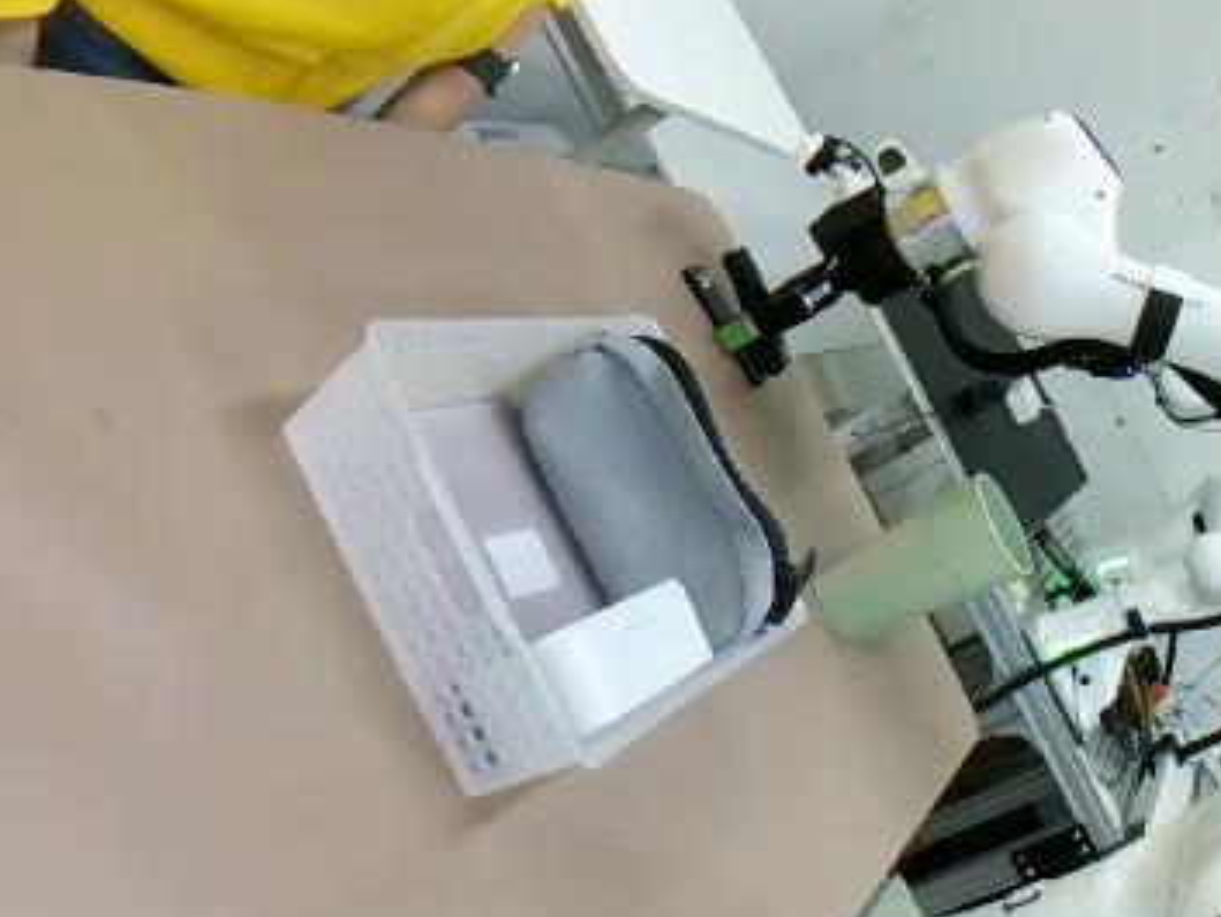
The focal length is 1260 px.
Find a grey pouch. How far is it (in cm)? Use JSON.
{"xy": [655, 503], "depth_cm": 70.1}
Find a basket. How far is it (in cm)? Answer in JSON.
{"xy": [409, 451], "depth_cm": 51.0}
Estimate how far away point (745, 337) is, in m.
1.04
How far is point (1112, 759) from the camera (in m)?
2.25
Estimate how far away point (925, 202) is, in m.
0.97
